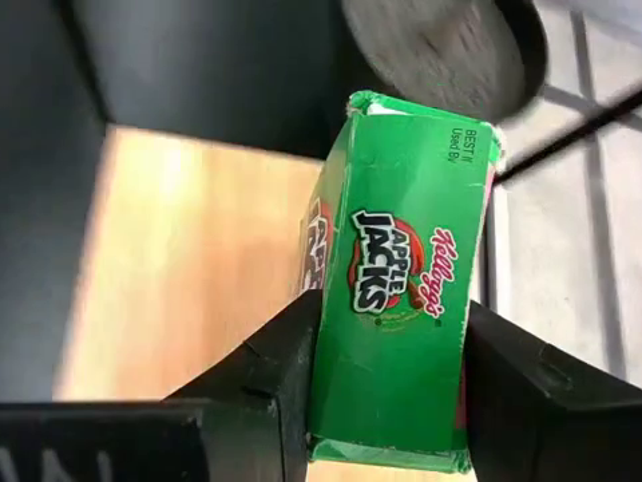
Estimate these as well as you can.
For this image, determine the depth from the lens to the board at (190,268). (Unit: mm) approximately 206 millimetres
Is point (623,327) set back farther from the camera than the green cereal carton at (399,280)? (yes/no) yes
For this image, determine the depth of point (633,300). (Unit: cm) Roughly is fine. approximately 144 centimetres
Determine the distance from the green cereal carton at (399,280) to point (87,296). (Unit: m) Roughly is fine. approximately 0.16 metres
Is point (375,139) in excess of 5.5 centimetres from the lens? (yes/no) yes
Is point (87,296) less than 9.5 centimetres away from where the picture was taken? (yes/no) no
